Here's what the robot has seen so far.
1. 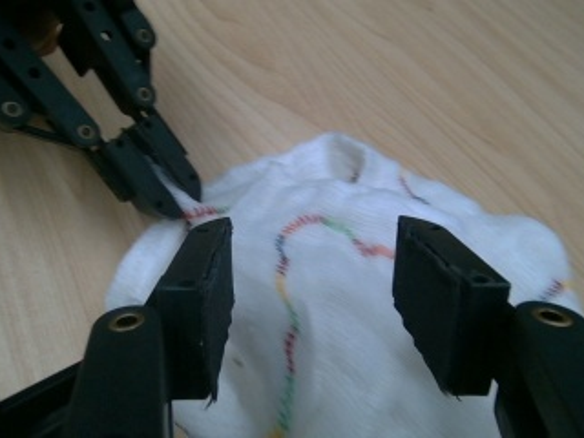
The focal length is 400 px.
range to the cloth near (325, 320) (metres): 0.129
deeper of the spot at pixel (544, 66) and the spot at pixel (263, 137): spot at pixel (544, 66)
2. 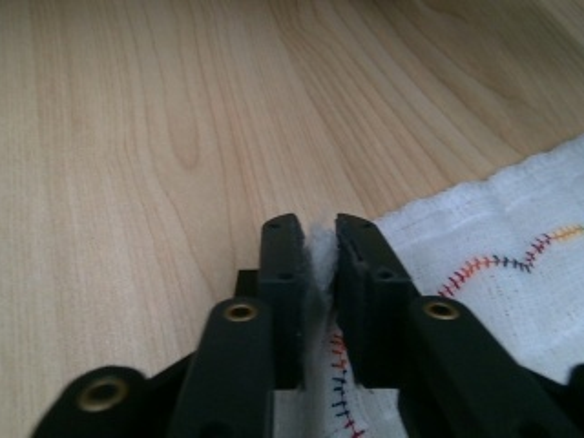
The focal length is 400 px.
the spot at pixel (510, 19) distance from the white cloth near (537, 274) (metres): 0.138
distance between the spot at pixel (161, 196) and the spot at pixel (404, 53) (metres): 0.113
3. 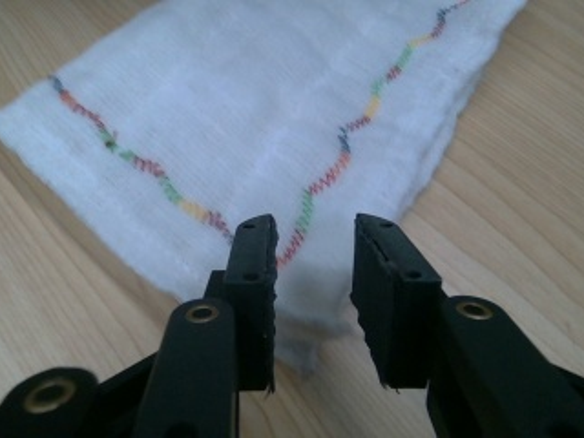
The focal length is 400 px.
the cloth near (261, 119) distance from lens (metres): 0.158
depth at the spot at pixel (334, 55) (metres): 0.182
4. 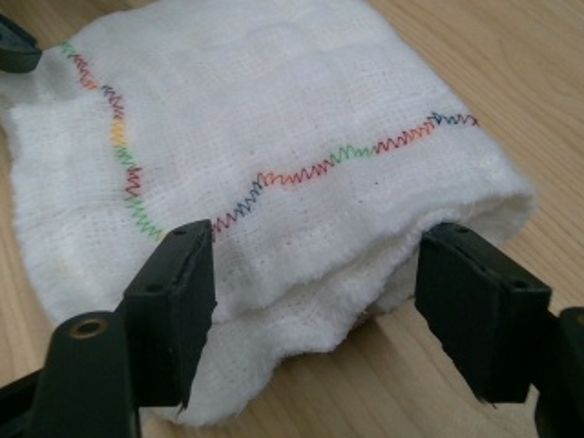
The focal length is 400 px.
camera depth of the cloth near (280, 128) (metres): 0.118
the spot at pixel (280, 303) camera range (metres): 0.107
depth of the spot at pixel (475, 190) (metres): 0.095
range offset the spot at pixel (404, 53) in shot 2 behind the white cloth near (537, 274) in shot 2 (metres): 0.064
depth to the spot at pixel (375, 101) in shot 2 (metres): 0.148
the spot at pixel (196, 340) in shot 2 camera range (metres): 0.102
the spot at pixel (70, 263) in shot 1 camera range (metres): 0.165
